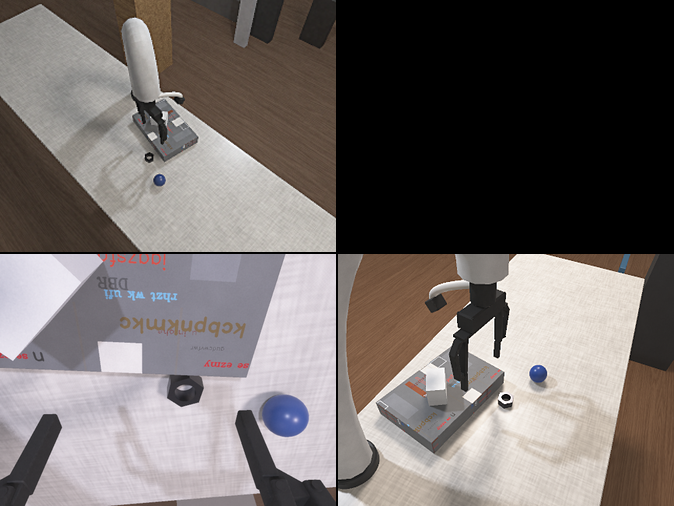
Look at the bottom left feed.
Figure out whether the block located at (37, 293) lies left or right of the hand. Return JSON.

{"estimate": "left"}

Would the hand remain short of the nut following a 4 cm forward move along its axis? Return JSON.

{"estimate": true}

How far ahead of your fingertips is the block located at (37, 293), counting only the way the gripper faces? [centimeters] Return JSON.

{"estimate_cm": 1}

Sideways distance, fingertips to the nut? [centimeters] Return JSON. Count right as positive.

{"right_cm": 3}

